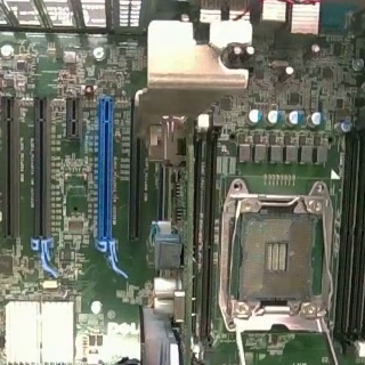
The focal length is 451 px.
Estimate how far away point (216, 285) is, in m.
0.30
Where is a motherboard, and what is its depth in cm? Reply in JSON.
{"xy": [59, 304], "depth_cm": 29.6}
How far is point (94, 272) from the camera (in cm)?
29.9
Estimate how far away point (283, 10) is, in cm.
26.2
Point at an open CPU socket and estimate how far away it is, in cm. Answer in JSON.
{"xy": [276, 251], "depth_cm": 30.2}
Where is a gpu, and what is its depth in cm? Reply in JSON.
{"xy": [157, 354], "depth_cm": 13.9}
